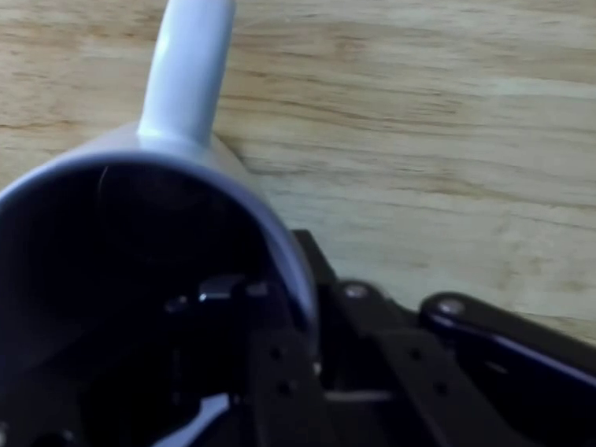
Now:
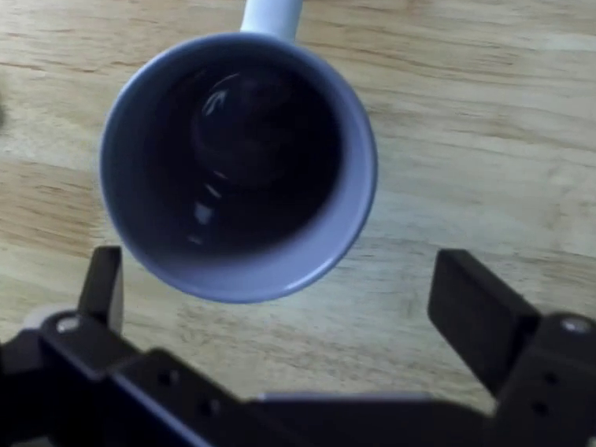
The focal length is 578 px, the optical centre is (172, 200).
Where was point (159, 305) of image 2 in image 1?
hidden
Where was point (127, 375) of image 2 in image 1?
on the gripper
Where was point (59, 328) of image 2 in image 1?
on the gripper
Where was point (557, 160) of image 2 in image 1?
[506, 214]
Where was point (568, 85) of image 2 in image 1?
[514, 133]
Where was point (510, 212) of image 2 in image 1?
[460, 273]
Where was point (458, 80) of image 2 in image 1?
[397, 132]
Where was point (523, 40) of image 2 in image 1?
[465, 86]
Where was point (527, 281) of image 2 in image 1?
hidden
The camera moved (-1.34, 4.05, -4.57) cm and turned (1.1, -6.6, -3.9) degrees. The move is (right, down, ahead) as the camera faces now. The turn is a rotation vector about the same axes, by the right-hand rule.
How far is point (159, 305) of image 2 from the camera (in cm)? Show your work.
In image 1: hidden, so can't triangulate
Depth ≈ 33.2 cm
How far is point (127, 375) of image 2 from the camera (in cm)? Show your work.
In image 1: it moves with the camera, so can't triangulate
Depth ≈ 9.2 cm
